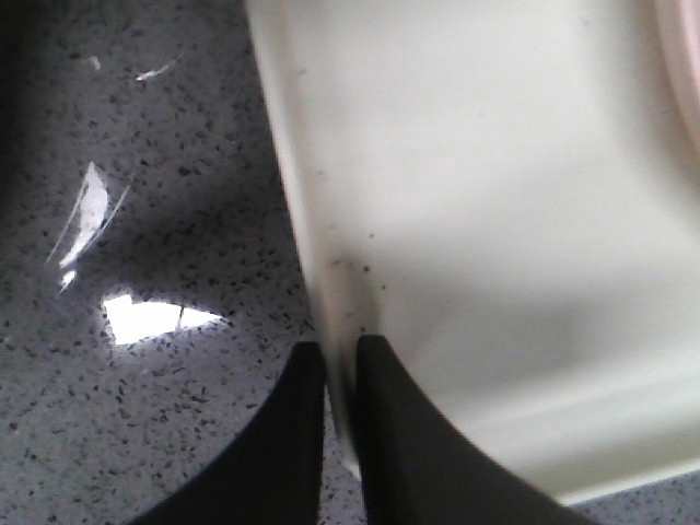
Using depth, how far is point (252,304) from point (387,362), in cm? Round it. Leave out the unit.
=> 7
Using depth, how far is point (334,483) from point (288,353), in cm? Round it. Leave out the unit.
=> 5
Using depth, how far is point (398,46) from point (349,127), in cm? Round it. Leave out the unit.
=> 2
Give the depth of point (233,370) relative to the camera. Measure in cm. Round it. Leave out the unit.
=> 16
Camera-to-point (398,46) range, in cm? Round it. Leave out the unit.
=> 13
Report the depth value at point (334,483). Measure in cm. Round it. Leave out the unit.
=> 17
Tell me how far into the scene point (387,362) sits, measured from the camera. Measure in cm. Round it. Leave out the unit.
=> 10
